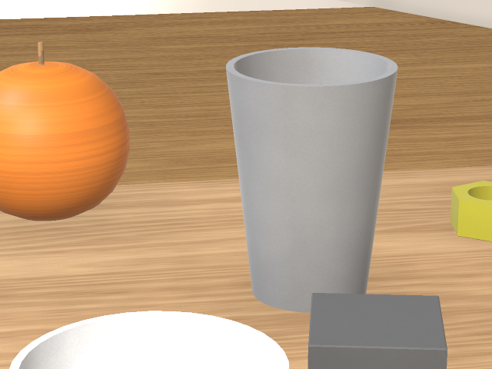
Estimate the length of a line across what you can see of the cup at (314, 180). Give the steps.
Actual size ~ 5.5 cm
Edges: (239, 180), (381, 180)
Apparent size = 381 - 239 = 142 px
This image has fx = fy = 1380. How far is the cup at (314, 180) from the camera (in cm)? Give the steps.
Distance = focal length * actual size / apparent size = 1380 * 5.5 / 142 = 53.5 cm
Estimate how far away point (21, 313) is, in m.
0.534
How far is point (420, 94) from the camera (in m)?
3.651
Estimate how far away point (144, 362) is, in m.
0.470
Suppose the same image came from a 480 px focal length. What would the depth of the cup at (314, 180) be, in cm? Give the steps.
Distance = focal length * actual size / apparent size = 480 * 5.5 / 142 = 18.6 cm
